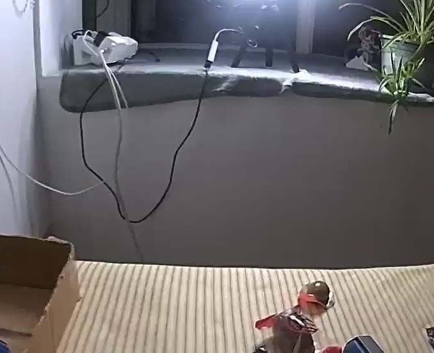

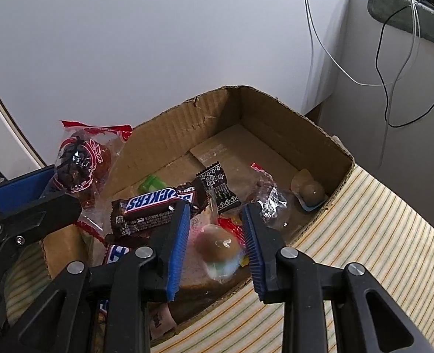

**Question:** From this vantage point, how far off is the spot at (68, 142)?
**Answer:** 11.1 centimeters

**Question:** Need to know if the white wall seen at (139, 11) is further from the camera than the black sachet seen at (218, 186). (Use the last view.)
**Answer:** no

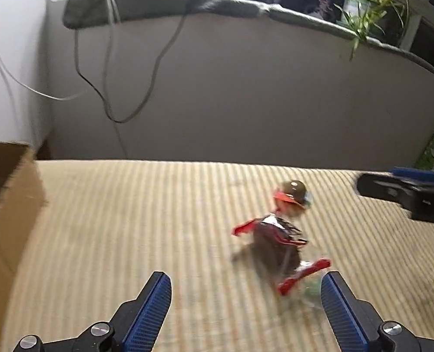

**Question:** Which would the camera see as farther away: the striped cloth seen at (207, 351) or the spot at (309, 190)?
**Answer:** the spot at (309, 190)

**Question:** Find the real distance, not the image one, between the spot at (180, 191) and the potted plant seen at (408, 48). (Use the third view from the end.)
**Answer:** 56.0 centimeters

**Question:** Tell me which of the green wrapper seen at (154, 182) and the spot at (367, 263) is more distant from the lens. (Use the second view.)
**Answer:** the green wrapper seen at (154, 182)

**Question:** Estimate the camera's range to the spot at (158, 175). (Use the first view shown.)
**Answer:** 76.3 centimeters

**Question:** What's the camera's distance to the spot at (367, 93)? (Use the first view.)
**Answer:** 72.8 centimeters

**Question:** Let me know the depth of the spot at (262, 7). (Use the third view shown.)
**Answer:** 48.1 centimeters

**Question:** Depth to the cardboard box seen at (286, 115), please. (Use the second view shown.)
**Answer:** 22.0 centimeters

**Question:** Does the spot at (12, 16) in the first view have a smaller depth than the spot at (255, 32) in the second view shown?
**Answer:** no

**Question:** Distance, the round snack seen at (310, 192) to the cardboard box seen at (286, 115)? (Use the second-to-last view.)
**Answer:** 8.2 centimeters

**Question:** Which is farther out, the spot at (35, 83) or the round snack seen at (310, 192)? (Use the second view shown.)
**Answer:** the round snack seen at (310, 192)

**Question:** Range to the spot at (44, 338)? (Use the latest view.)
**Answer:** 13.2 centimeters

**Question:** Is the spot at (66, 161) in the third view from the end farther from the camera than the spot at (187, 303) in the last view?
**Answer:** yes

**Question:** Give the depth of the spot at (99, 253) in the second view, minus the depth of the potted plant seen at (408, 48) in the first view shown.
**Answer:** -54.6 centimeters

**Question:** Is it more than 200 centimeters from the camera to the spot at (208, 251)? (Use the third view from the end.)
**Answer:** no

